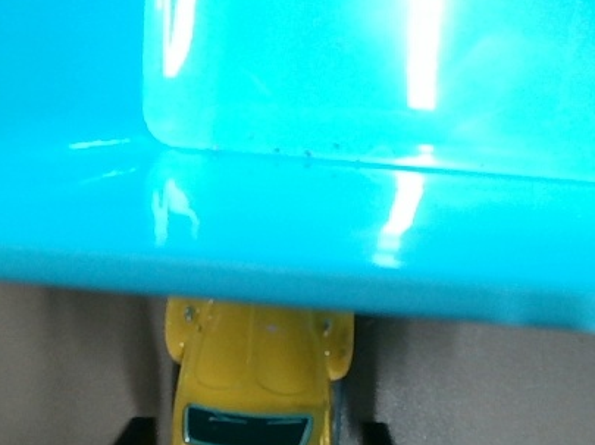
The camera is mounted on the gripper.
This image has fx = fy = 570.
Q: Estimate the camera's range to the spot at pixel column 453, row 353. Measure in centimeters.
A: Maybe 15.8 cm.
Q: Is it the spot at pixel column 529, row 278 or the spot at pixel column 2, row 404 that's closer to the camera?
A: The spot at pixel column 529, row 278 is the nearer one.
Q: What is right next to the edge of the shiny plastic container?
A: a toy car
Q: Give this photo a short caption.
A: Yellow toy car by a blue bin
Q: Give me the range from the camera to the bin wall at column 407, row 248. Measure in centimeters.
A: It's roughly 9.9 cm from the lens.
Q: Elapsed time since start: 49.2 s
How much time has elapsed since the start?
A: 49.2 s
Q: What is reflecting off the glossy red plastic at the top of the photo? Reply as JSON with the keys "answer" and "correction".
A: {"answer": "bright streaks of light", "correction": "the plastic is blue, not red"}
